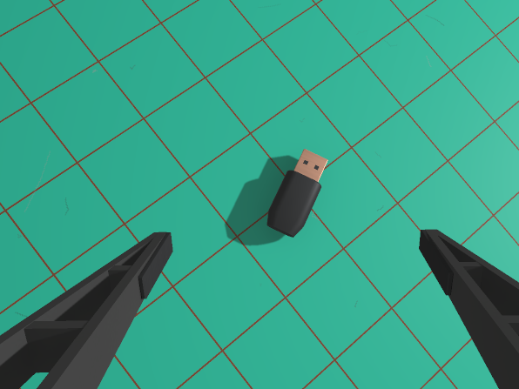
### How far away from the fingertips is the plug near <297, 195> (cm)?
4.8

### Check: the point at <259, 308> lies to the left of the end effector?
yes

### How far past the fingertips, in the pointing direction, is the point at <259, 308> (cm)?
3.0

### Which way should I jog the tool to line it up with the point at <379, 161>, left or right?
right

